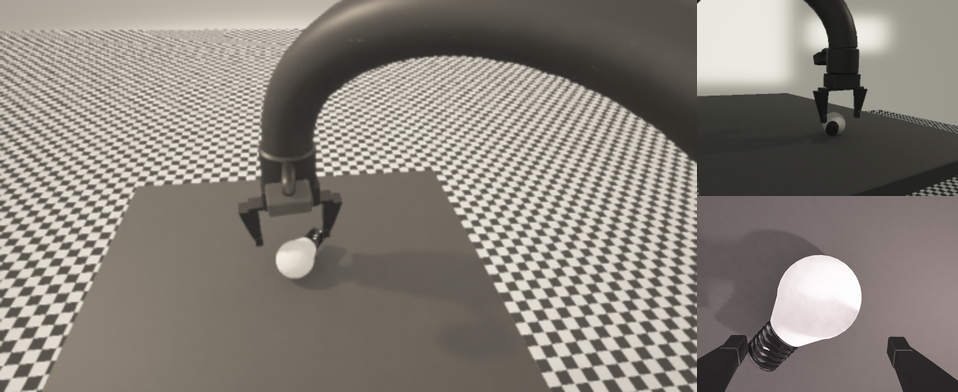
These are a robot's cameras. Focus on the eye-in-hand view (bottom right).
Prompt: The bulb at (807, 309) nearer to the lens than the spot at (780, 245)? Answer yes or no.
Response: Yes

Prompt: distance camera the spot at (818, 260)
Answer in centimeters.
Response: It's about 12.3 cm away.

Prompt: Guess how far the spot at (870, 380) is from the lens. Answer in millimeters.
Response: Around 186 mm.

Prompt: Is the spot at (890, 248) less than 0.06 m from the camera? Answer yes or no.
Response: No

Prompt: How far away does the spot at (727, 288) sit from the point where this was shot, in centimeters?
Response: I'd estimate 16.2 cm.

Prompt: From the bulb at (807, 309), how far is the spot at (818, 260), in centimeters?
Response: I get 2.8 cm.

